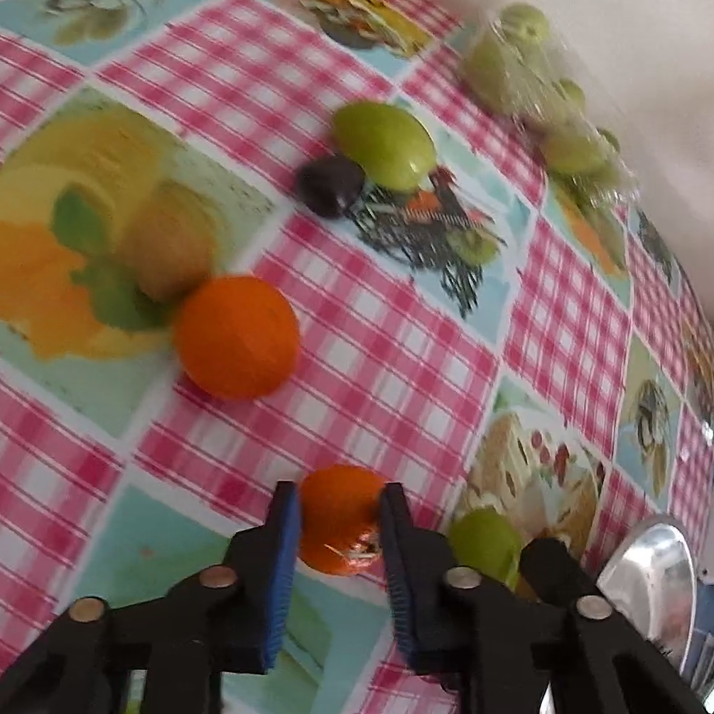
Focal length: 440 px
**If someone meant to list the orange at (238, 330) and the green fruit at (380, 137) from left to right but mistakenly went right to left, which would they name first, the orange at (238, 330) or the green fruit at (380, 137)?**
The green fruit.

**Seen from the camera, which direction should I sweep my arm to get from the green fruit at (380, 137) over to the orange at (238, 330): right or left?**
Left.

